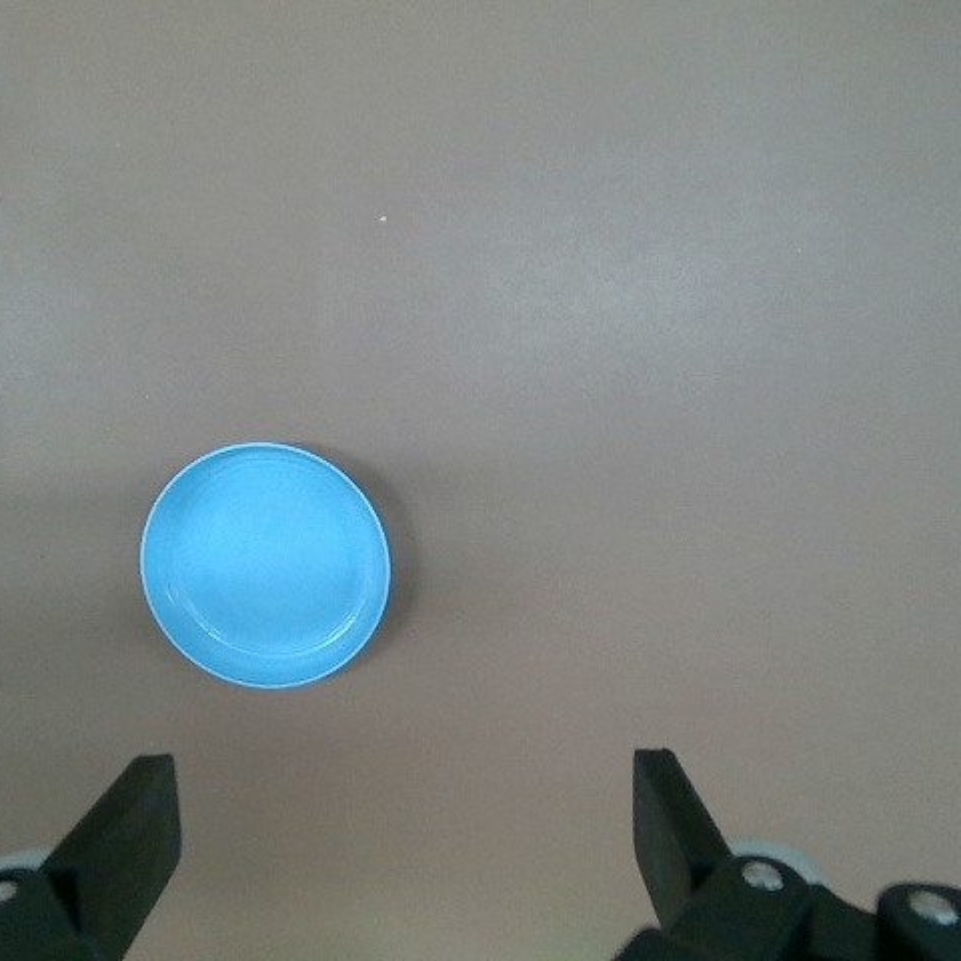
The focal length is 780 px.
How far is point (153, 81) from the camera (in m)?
0.575
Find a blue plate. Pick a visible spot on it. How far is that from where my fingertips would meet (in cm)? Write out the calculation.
Where the fingertips would meet: pixel (406, 765), depth ≈ 16.4 cm
Blue plate: pixel (263, 541), depth ≈ 61.6 cm
Ahead = object depth - fingertip depth = 61.6 - 16.4 = 45.2 cm
Right of the fingertips ≈ -14.4 cm
Down from the fingertips ≈ -1.4 cm
Total distance = sqrt(ahead^2 + right^2 + down^2) = sqrt(45.2^2 + (-14.4)^2 + (-1.4)^2) = 47.5 cm
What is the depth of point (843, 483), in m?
0.595
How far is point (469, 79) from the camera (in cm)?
56.5
